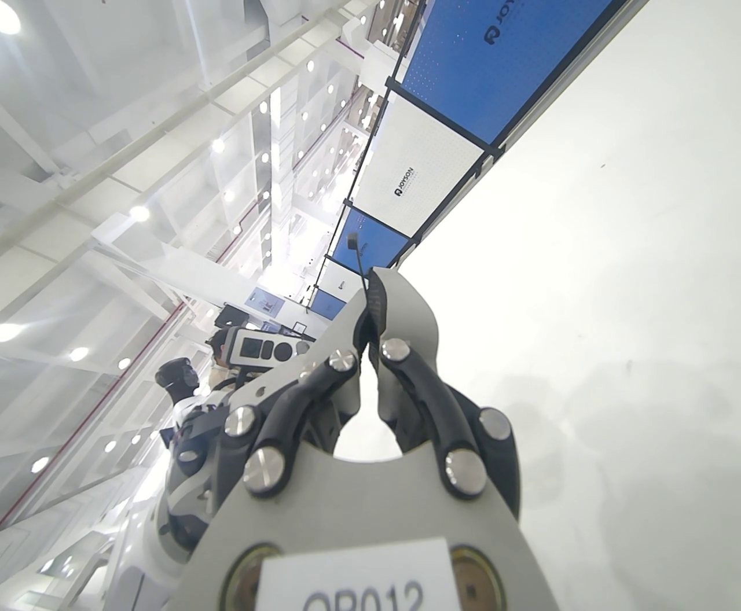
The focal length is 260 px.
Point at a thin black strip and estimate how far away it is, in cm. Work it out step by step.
Pixel: (392, 85)
Edge pixels: (386, 81), (495, 152)
Size in pixels = √((495 - 386)² + (152 - 81)²) = 130 px
Physical size ≈ 108.7 cm
Distance from the camera = focal length · physical size / size in pixels = 260 · 108.7 / 130 = 217.4 cm
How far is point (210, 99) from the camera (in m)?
6.011
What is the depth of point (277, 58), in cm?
665.9
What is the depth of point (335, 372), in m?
0.087
